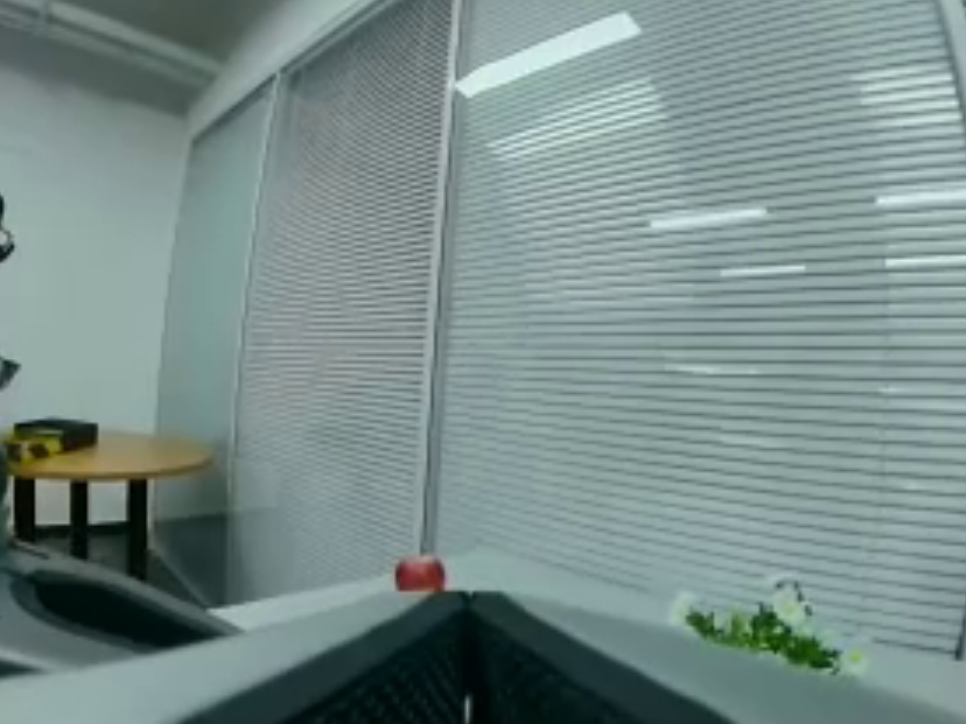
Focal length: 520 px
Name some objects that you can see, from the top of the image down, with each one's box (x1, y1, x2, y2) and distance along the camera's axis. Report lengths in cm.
yellow black box: [4, 420, 98, 462], 144.4 cm
round wooden table: [10, 427, 214, 581], 169.3 cm
red object: [396, 556, 444, 591], 77.9 cm
green potted plant: [672, 577, 868, 679], 40.1 cm

